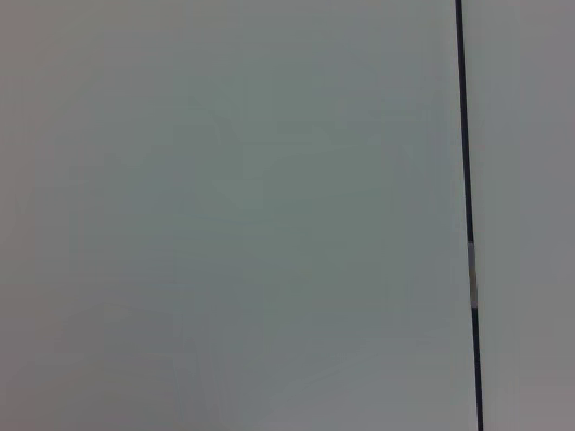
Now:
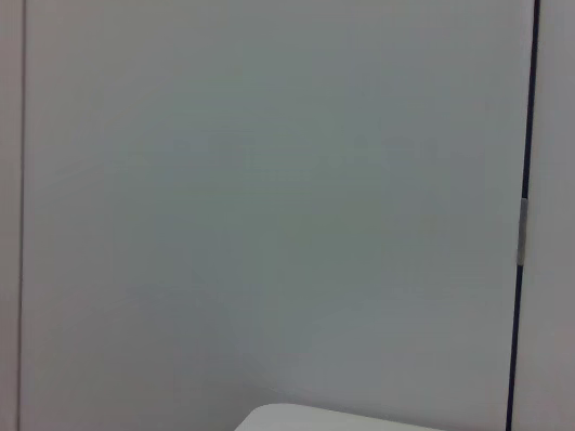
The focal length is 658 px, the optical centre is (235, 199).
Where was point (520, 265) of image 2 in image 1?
[474, 308]
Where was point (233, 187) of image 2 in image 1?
[190, 255]
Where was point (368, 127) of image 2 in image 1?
[315, 185]
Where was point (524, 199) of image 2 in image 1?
[470, 243]
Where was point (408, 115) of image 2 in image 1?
[352, 170]
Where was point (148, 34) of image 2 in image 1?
[94, 111]
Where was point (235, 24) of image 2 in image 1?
[177, 96]
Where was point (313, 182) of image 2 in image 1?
[268, 243]
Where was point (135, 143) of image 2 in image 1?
[90, 219]
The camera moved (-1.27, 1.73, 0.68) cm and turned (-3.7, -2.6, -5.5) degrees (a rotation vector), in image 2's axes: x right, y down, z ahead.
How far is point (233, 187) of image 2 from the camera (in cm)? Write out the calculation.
In image 1: (190, 255)
Lens distortion: small
Corrected for the turn = (190, 255) rotated by (3.7, 2.6, 5.5) degrees = (217, 209)
Parallax in y = 209 - 187 = 22 px
Pixels from centre = 209 - 199 = 10 px
Depth = (focal length · move down - pixels from centre · move ahead) / parallax = (658 · 1.73 - 10 · 0.68) / 22 = (1138.34 - 6.8) / 22 = 1131.54 / 22 = 51.4 cm
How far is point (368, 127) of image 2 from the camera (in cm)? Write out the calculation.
In image 1: (315, 185)
Lens distortion: small
Corrected for the turn = (315, 185) rotated by (3.7, 2.6, 5.5) degrees = (349, 151)
Parallax in y = 151 - 127 = 24 px
Pixels from centre = 151 - 199 = -48 px
Depth = (focal length · move down - pixels from centre · move ahead) / parallax = (658 · 1.73 - (-48) · 0.68) / 24 = (1138.34 - (-32.64)) / 24 = 1170.98 / 24 = 48.8 cm
